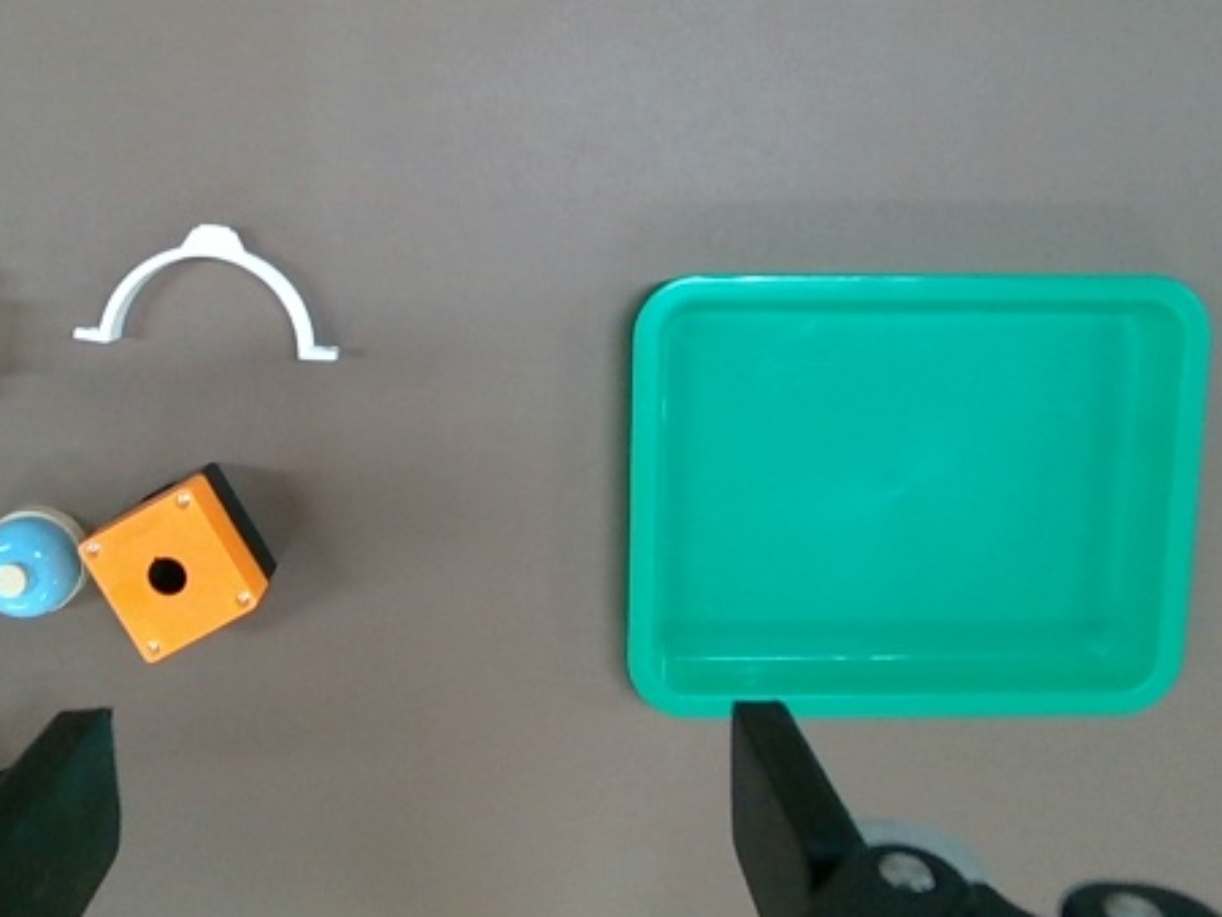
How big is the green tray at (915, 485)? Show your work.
True size ~ 32.9 cm
Edges: (631, 496), (1196, 496)
Size in the image = 1196 - 631 = 565 px
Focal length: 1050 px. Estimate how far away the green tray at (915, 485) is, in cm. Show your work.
Distance from the camera = focal length * true size / size in the image = 1050 * 32.9 / 565 = 61.1 cm
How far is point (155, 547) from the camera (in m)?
0.57
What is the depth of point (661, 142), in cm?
60.5
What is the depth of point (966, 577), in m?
0.64
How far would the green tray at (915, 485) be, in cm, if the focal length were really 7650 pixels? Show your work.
Distance from the camera = focal length * true size / size in the image = 7650 * 32.9 / 565 = 445.5 cm
